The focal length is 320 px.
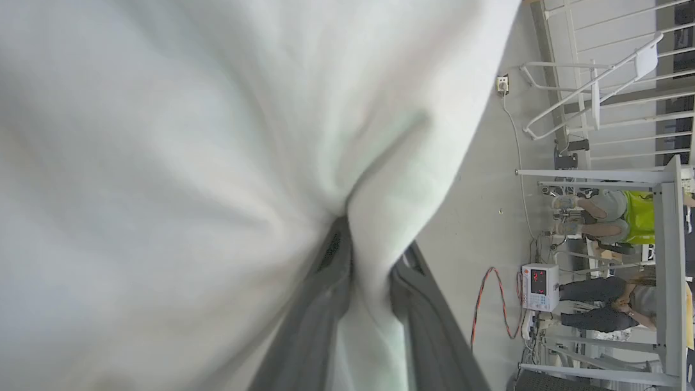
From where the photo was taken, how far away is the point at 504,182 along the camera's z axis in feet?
6.046

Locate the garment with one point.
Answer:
(173, 127)

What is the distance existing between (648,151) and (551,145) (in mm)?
1044

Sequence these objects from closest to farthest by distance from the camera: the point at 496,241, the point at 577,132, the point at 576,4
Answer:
1. the point at 496,241
2. the point at 576,4
3. the point at 577,132

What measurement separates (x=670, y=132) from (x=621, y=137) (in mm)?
363

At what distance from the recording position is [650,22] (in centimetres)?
230.1

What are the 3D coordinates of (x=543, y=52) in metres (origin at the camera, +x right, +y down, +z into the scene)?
(1.678, -1.224, 2.624)

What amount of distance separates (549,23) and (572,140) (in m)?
1.143

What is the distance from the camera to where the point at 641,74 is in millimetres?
1953

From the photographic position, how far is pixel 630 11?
90.82 inches

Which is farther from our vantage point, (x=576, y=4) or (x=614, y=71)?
(x=576, y=4)

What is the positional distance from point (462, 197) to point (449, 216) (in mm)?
158

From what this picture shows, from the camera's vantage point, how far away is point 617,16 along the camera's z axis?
2365 mm

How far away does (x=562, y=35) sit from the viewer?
2573mm

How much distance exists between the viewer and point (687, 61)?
92.76 inches

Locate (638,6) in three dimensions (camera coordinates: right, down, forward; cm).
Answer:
(223.9, -146.1, 225.9)

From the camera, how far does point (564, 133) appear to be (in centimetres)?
299.7

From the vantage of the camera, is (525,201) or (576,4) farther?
(576,4)
